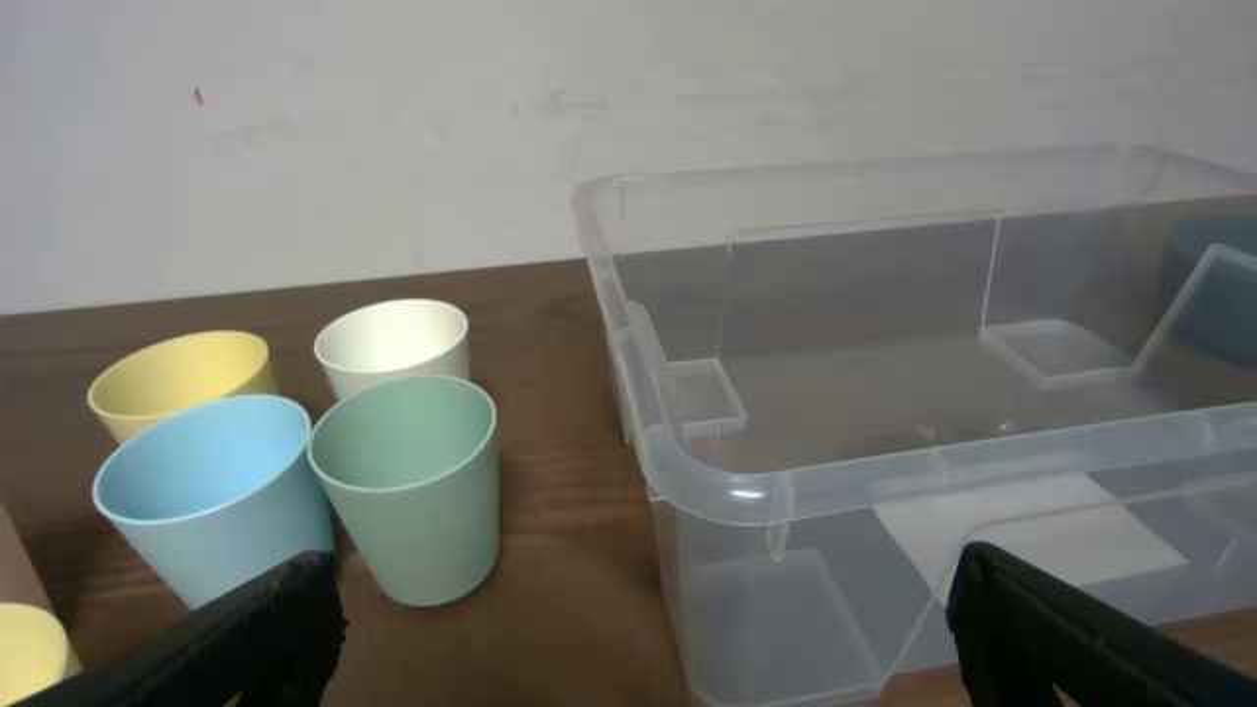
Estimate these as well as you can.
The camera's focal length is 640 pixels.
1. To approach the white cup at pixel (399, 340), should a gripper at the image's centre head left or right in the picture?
left
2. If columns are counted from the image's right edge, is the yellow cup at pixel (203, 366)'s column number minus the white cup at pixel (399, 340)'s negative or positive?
positive
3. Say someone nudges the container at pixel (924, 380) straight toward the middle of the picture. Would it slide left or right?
left
